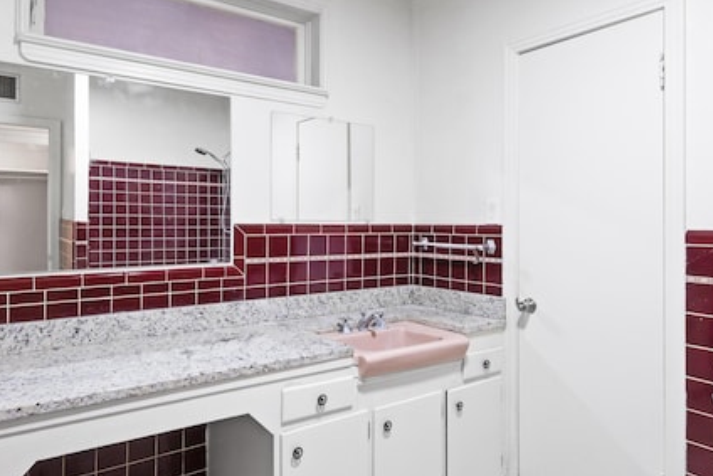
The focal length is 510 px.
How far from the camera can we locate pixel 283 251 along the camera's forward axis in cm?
234

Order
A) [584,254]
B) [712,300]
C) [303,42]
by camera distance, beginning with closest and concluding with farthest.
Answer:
[712,300]
[584,254]
[303,42]

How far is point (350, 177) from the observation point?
2576 millimetres

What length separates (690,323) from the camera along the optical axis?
174 cm

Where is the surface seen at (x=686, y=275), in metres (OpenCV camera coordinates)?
(1.14, 0.13, 1.74)

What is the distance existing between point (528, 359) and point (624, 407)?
427 mm

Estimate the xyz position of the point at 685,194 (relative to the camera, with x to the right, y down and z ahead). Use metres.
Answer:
(1.13, -0.15, 1.74)

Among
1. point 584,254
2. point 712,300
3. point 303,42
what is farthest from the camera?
point 303,42

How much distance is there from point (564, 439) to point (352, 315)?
3.47 feet

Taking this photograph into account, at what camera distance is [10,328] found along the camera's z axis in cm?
172

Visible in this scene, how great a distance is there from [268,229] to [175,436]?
93 centimetres

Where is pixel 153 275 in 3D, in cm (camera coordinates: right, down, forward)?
(-80, 14, 200)

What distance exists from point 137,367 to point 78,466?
634mm

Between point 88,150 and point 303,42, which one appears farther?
point 303,42

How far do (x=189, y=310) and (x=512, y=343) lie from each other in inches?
56.0

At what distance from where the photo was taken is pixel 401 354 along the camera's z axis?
6.31ft

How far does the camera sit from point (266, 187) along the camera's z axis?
2285mm

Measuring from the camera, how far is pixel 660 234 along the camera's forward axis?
1807mm

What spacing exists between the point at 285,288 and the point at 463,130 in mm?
1177

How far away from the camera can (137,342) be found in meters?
1.90

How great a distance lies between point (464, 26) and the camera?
250 centimetres

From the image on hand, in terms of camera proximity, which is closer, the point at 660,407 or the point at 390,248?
the point at 660,407

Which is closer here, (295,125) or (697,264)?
(697,264)
